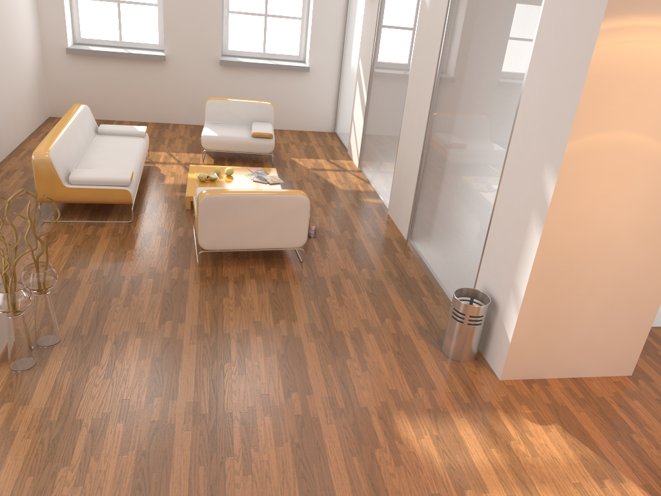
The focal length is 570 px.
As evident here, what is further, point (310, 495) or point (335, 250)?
point (335, 250)

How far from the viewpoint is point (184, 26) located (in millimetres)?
8181

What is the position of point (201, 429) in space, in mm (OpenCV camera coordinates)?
(-705, 995, 3134)

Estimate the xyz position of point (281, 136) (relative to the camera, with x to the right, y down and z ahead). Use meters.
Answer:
(-0.75, -1.69, 8.70)

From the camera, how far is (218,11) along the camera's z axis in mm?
8170

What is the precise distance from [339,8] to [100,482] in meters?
7.44

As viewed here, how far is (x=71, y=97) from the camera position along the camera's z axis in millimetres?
8345

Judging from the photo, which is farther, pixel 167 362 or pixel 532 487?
pixel 167 362

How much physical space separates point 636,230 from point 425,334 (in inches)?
61.3

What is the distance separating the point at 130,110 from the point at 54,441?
6579 millimetres

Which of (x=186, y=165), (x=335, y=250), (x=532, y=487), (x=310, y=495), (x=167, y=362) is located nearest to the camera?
(x=310, y=495)

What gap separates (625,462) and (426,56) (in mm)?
3647

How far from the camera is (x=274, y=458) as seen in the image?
9.85 ft

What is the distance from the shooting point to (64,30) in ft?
26.1

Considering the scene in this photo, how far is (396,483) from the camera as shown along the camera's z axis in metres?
2.94

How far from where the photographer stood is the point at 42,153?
501cm

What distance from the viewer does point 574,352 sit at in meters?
3.81

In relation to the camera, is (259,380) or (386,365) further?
(386,365)

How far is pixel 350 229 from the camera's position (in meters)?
5.80

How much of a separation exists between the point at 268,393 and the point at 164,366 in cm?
69

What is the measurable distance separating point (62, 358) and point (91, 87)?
5935 millimetres

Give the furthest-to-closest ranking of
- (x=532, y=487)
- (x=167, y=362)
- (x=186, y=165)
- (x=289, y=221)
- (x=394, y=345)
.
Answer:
(x=186, y=165), (x=289, y=221), (x=394, y=345), (x=167, y=362), (x=532, y=487)

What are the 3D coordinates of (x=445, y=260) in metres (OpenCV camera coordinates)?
(0.96, 0.11, 4.78)
